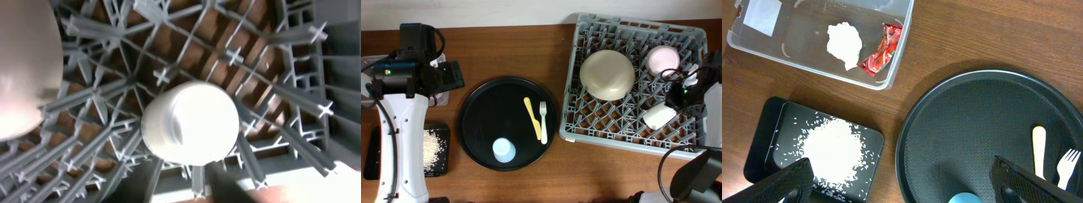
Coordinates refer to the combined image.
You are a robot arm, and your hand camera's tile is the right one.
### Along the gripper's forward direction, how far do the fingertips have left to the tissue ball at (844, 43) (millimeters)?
332 mm.

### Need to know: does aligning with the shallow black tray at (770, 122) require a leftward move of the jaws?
Yes

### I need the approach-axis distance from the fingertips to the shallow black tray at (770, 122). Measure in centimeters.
Something like 27.4 cm.

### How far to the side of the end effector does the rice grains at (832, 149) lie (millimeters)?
156 mm to the left to line up with the rice grains at (832, 149).

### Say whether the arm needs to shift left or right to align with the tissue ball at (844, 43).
I'd say left.

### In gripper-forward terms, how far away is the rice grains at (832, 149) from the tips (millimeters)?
243 mm from the fingertips.

